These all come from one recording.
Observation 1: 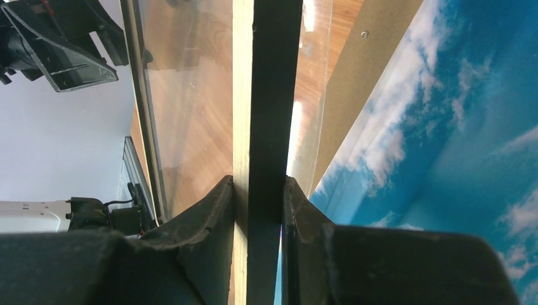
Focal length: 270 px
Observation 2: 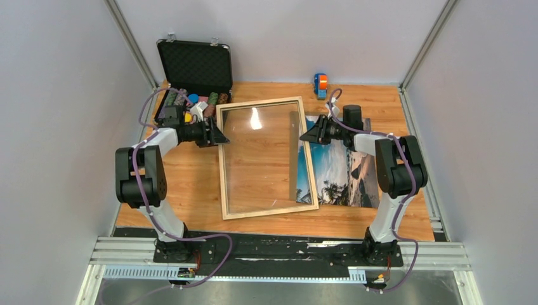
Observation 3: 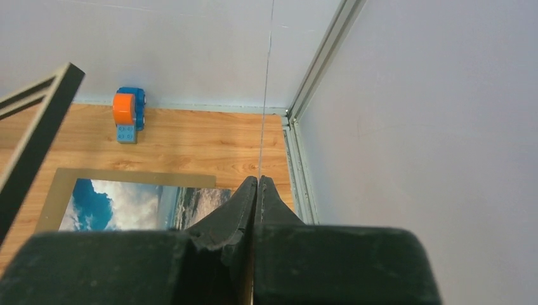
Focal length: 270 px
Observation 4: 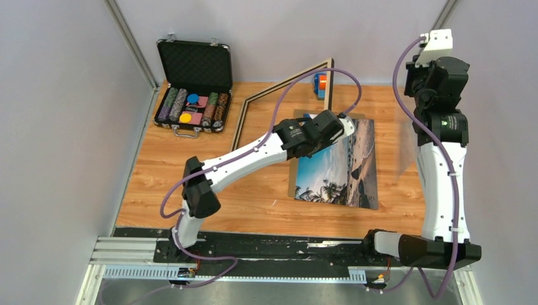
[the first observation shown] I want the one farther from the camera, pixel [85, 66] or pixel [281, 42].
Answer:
Pixel [85, 66]
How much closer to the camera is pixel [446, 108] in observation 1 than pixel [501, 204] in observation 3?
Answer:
5.0 in
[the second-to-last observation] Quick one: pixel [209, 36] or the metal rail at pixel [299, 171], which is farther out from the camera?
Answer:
The metal rail at pixel [299, 171]
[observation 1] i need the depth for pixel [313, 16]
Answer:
8.3 in
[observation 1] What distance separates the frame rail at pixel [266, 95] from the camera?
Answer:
4.3 in
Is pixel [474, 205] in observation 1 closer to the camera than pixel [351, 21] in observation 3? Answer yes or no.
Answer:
Yes
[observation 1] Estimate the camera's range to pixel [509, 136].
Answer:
4.6 in
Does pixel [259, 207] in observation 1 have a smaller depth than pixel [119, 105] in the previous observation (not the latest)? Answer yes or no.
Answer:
Yes
